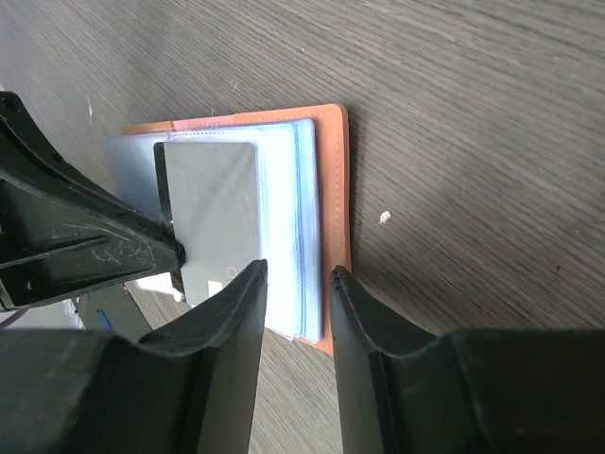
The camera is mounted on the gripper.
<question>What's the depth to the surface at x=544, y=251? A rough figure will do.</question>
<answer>approximately 105 mm</answer>
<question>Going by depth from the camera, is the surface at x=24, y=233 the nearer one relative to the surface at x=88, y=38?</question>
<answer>yes</answer>
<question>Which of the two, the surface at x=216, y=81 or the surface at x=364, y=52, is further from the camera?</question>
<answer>the surface at x=216, y=81</answer>
